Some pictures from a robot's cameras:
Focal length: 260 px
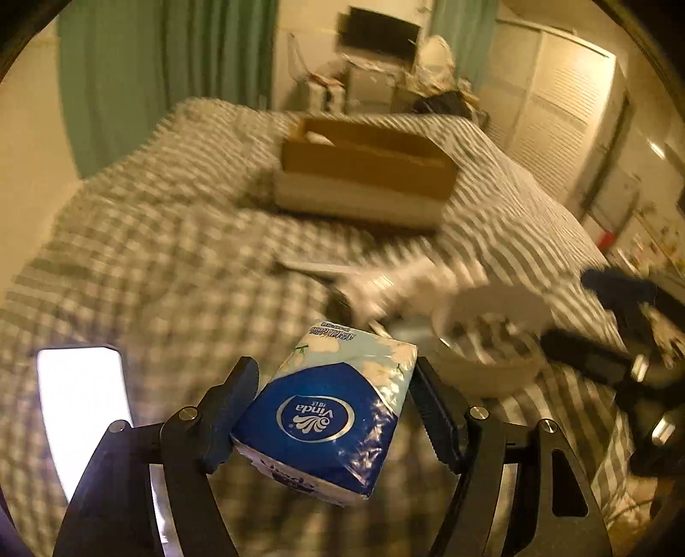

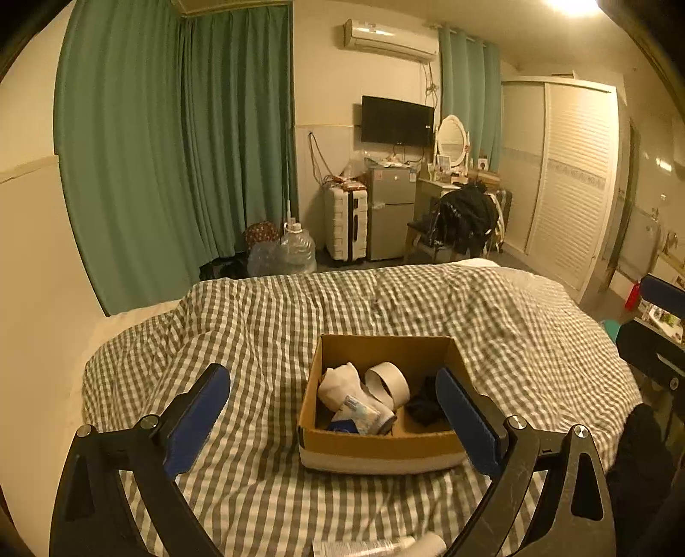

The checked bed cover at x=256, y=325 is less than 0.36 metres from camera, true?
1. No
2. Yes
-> 1.
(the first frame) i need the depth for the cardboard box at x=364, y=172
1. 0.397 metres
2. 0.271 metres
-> 2.
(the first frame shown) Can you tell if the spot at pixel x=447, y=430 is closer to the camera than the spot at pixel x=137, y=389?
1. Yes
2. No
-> 1.
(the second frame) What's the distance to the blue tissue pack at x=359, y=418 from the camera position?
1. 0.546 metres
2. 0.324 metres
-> 2.
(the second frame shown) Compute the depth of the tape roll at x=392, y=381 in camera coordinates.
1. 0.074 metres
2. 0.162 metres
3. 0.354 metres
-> 3.
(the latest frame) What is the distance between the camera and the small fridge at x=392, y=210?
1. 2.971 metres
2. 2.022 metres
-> 2.
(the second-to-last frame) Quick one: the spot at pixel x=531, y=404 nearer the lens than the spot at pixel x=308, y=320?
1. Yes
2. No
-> 1.
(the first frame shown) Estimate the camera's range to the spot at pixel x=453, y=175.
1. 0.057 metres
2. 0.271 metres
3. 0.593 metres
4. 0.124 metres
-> 2.
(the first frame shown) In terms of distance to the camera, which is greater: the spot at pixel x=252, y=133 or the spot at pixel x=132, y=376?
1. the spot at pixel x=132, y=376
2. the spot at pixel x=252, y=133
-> 2.
